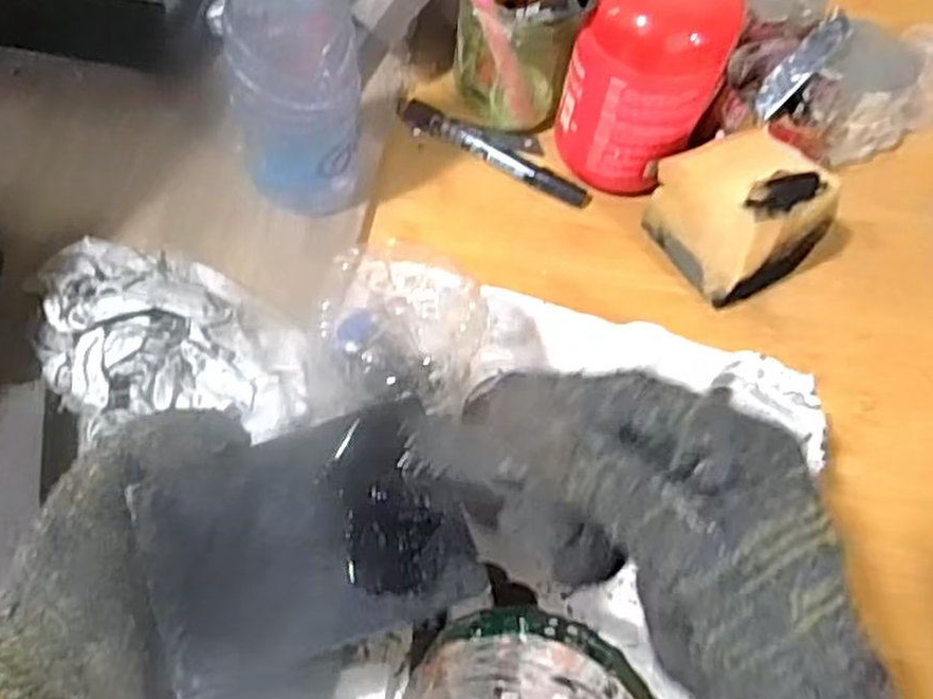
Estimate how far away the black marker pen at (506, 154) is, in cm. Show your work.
Opposite edges: (400, 106), (590, 200)
Physical span parallel to the image plane ≈ 14.1 cm
Span in the image = sqrt((590 - 400)^2 + (200 - 106)^2) = 212 px
Focal length ≈ 820 px
Distance = focal length * physical span / span in the image = 820 * 14.1 / 212 = 54.5 cm
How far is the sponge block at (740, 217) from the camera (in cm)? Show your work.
Opposite edges: (681, 275), (809, 157)
Physical span parallel to the image plane ≈ 10.2 cm
Span in the image = sqrt((809 - 681)^2 + (275 - 157)^2) = 174 px
Distance = focal length * physical span / span in the image = 820 * 10.2 / 174 = 48.1 cm
